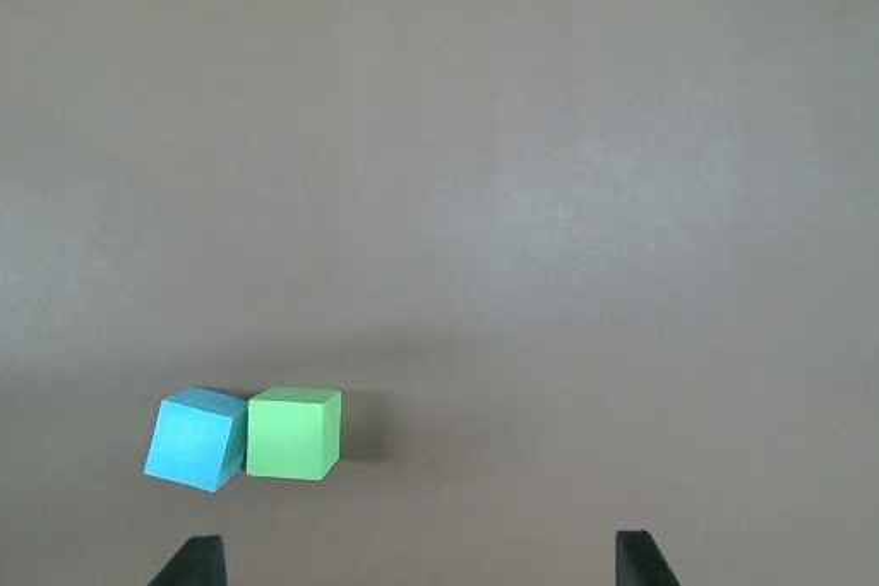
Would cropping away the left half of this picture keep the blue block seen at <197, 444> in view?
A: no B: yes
A
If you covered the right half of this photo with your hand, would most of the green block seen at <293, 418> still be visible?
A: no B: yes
B
